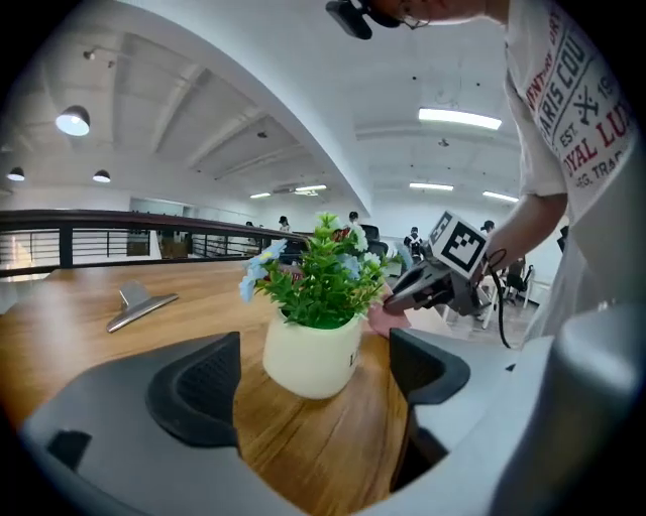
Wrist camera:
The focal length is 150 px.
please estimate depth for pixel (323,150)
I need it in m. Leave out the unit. 1.7
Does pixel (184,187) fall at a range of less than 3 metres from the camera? No.
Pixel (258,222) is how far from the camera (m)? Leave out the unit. 5.7
